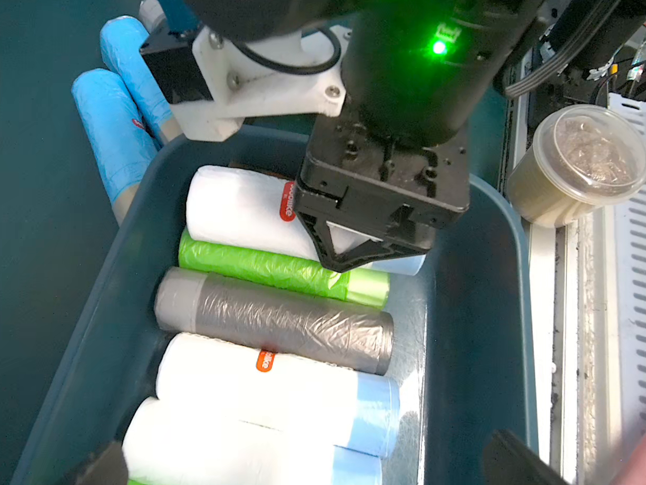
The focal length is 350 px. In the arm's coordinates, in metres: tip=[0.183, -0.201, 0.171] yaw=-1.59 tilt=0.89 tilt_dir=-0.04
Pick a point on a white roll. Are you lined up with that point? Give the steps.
White roll: pixel (328, 403)
Where the gripper would land if lowered straight down: (292, 424)
Gap right in the image: about 0.022 m
Gap up in the image: about 0.009 m
Image right, in the arm's axes = (cos(yaw), sin(yaw)) = (cos(-1.59), sin(-1.59)) = (-0.019, -1.000)
Image up, in the arm's axes = (-sin(yaw), cos(yaw)) = (1.000, -0.019)
Move = gap right * image right + gap up * image up = 0.022 * (-0.019, -1.000) + 0.009 * (1.000, -0.019) = (0.009, -0.022) m
Goal = tip + move = (0.183, -0.201) + (0.009, -0.022) = (0.192, -0.223) m
Distance to move = sqrt(0.009^2 + (-0.022)^2) = 0.024 m
Lined up (within 0.02 m)? 0.024 >= 0.02, so no
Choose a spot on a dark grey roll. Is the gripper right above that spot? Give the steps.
Dark grey roll: pixel (219, 306)
Where the gripper would land if lowered straight down: (292, 424)
Gap right in the image: about -0.047 m
Gap up in the image: about 0.064 m
Image right, in the arm's axes = (cos(yaw), sin(yaw)) = (cos(-1.59), sin(-1.59)) = (-0.019, -1.000)
Image up, in the arm's axes = (-sin(yaw), cos(yaw)) = (1.000, -0.019)
Move = gap right * image right + gap up * image up = -0.047 * (-0.019, -1.000) + 0.064 * (1.000, -0.019) = (0.065, 0.046) m
Goal = tip + move = (0.183, -0.201) + (0.065, 0.046) = (0.248, -0.155) m
Distance to move = sqrt(0.065^2 + 0.046^2) = 0.080 m
Lined up (within 0.02 m)? 0.080 >= 0.02, so no
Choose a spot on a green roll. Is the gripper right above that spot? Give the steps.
Green roll: pixel (282, 272)
Where the gripper would land if lowered straight down: (292, 424)
Gap right in the image: about -0.007 m
Gap up in the image: about 0.087 m
Image right, in the arm's axes = (cos(yaw), sin(yaw)) = (cos(-1.59), sin(-1.59)) = (-0.019, -1.000)
Image up, in the arm's axes = (-sin(yaw), cos(yaw)) = (1.000, -0.019)
Move = gap right * image right + gap up * image up = -0.007 * (-0.019, -1.000) + 0.087 * (1.000, -0.019) = (0.087, 0.005) m
Goal = tip + move = (0.183, -0.201) + (0.087, 0.005) = (0.270, -0.196) m
Distance to move = sqrt(0.087^2 + 0.005^2) = 0.087 m
Lined up (within 0.02 m)? 0.087 >= 0.02, so no
